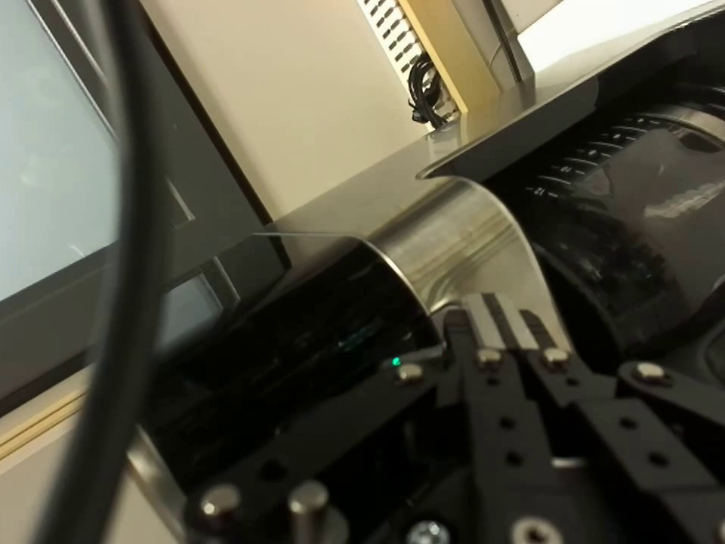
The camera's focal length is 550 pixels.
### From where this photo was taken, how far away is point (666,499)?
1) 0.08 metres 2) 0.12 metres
1)

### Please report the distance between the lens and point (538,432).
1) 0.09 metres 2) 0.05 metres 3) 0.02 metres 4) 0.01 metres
1)

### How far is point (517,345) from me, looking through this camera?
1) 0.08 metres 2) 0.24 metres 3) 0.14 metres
3)

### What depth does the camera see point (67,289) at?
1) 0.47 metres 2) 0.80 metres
1)

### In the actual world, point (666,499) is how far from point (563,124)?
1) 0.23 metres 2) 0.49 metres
1)

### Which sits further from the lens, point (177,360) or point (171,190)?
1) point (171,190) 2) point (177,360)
1)

